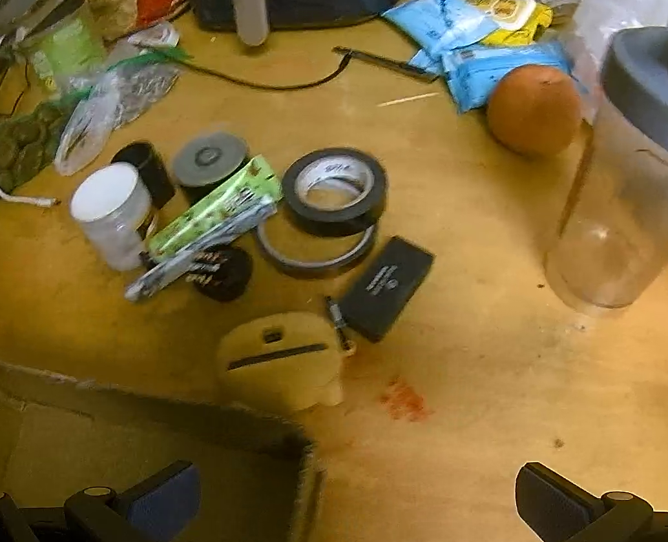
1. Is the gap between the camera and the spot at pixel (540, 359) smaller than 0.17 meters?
Nope.
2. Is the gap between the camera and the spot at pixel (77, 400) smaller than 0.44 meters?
Yep.
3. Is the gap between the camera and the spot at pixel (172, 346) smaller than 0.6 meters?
Yep.
